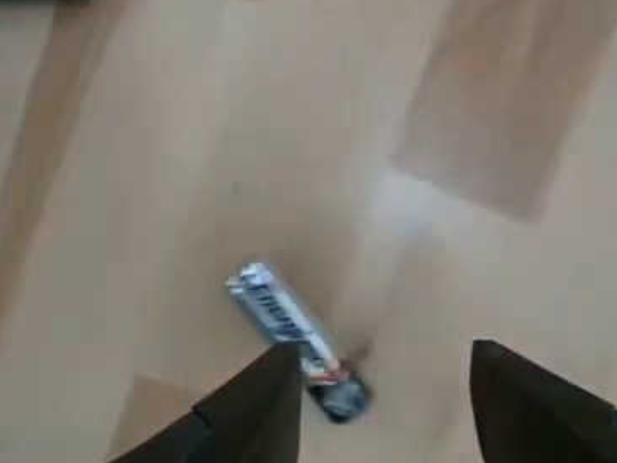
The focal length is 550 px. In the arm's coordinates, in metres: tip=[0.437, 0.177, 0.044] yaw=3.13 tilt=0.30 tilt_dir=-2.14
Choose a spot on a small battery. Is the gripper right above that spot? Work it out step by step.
Small battery: pixel (258, 287)
Where the gripper would land: (347, 325)
Gap right in the image ~ -0.024 m
Gap up in the image ~ 0.012 m
Image right, in the arm's axes = (cos(yaw), sin(yaw)) = (cos(3.13), sin(3.13)) = (-1.000, 0.012)
Image up, in the arm's axes = (-sin(yaw), cos(yaw)) = (-0.012, -1.000)
Move = gap right * image right + gap up * image up = -0.024 * (-1.000, 0.012) + 0.012 * (-0.012, -1.000) = (0.024, -0.012) m
Target = tip + move = (0.437, 0.177) + (0.024, -0.012) = (0.461, 0.165) m
Length of the move = sqrt(0.024**2 + (-0.012)**2) = 0.027 m
Lined up (within 0.02 m)? 0.027 >= 0.02, so no
